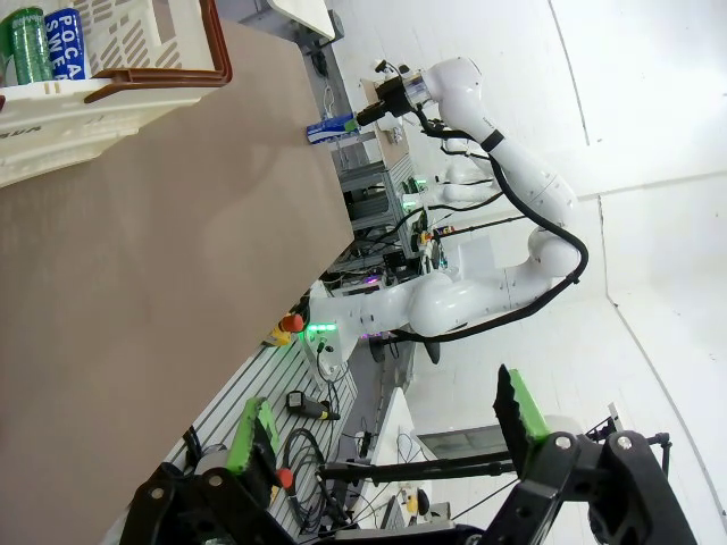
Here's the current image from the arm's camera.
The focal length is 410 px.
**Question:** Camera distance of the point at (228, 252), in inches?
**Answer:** Approx. 24.4 in.

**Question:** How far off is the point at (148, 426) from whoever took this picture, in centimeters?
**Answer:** Approx. 40.3 cm.

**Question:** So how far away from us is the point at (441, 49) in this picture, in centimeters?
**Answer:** Approx. 347.3 cm.

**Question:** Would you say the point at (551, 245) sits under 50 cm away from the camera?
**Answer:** No.

